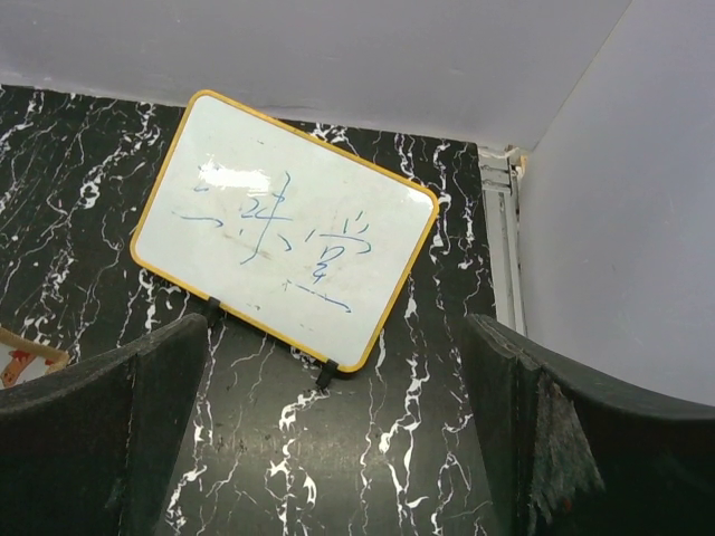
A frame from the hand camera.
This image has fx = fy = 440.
Q1. Distance of the whiteboard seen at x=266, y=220 from the lens?
A: 18.7 in B: 10.0 in
A1. A

Q2. right of the claw: the whiteboard?
A: Yes B: No
A2. B

